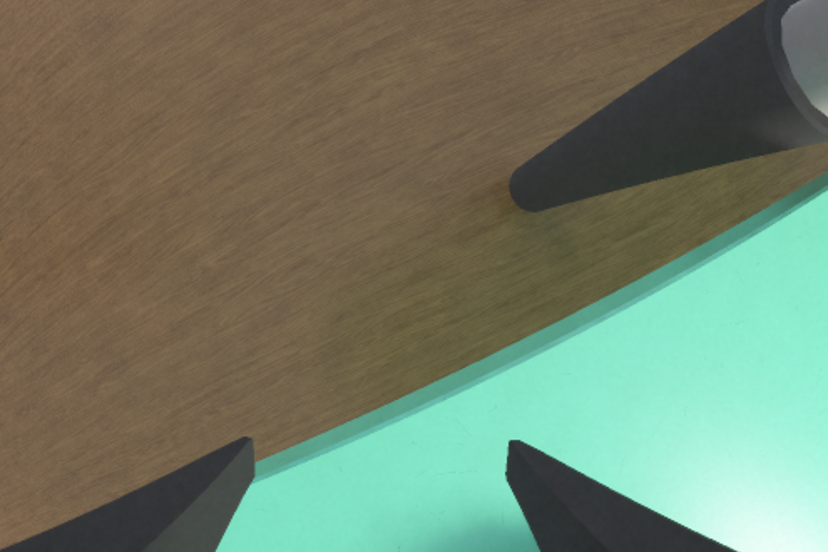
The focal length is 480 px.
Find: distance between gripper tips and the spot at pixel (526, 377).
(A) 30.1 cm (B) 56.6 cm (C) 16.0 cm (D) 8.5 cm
D
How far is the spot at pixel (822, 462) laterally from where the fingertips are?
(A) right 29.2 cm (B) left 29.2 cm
A
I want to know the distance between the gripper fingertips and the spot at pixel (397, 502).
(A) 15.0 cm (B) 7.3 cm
B
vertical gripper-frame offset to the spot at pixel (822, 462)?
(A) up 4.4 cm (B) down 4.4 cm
B
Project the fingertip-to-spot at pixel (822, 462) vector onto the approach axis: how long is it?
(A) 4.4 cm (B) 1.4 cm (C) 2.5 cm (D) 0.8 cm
A
